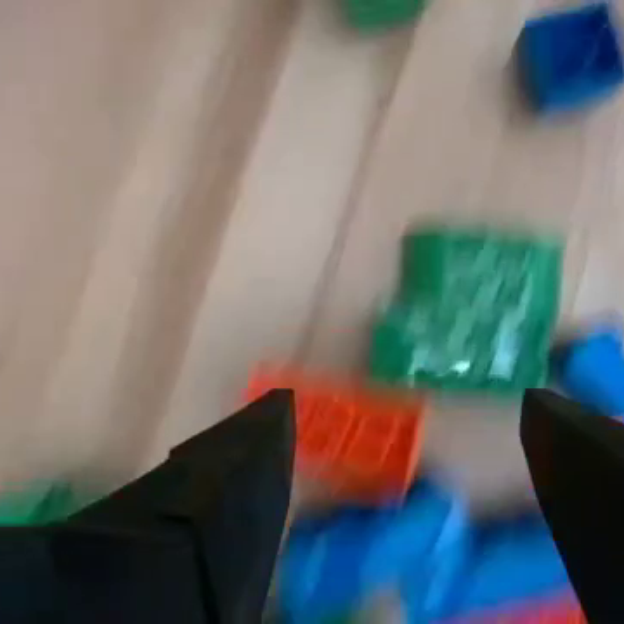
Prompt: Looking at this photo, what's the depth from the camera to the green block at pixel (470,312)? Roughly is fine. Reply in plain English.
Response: Somewhere near 20 centimeters.

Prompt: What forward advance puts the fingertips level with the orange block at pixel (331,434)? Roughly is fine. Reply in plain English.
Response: Roughly 7 centimeters.

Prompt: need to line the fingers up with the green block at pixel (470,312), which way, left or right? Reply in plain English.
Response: My answer: right.

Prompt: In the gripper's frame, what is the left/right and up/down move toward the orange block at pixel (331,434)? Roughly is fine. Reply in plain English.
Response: Correction is 2 centimeters to the left and 5 centimeters down.

